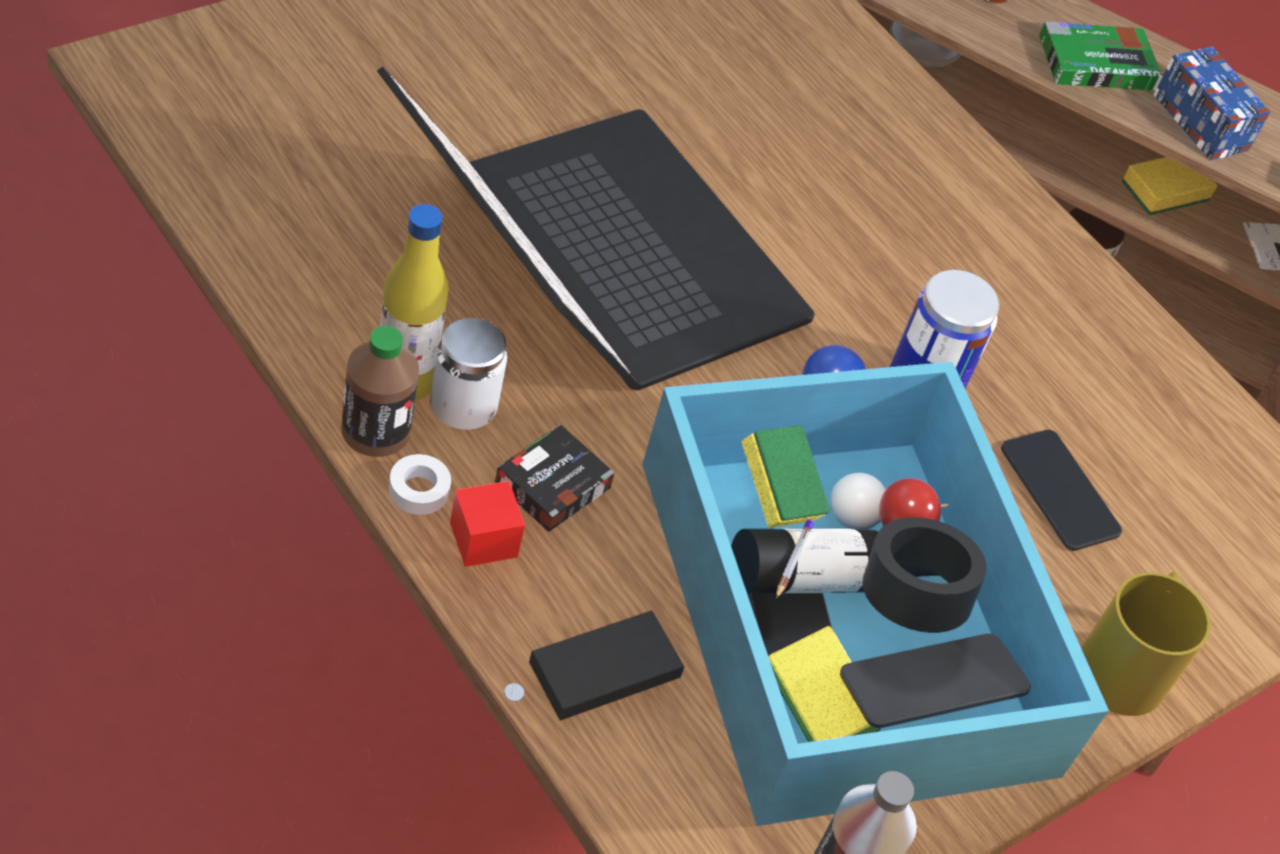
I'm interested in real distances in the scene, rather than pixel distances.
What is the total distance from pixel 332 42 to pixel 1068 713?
1.140 metres

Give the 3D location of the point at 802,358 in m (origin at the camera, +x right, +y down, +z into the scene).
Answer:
(0.171, -0.072, 2.089)

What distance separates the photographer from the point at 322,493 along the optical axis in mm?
2851

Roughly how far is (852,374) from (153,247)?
1.528 meters

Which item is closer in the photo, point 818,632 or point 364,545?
point 818,632

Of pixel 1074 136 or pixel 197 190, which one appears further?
pixel 1074 136

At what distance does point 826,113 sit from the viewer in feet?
7.682

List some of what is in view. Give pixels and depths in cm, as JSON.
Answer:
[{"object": "mug", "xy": [1156, 622], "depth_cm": 189.4}]

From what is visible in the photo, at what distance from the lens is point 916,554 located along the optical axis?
6.078ft

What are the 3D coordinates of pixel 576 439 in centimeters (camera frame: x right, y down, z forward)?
(-6.2, 1.2, 193.2)

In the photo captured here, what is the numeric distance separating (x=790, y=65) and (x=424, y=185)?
1.663 ft

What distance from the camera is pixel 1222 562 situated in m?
2.014

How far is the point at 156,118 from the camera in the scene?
84.35 inches

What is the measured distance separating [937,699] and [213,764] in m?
1.162

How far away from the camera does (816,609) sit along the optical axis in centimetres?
187.5

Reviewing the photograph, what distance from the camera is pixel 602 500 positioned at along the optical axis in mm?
1925

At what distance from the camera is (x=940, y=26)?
2.617 metres

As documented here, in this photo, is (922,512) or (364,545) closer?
(922,512)
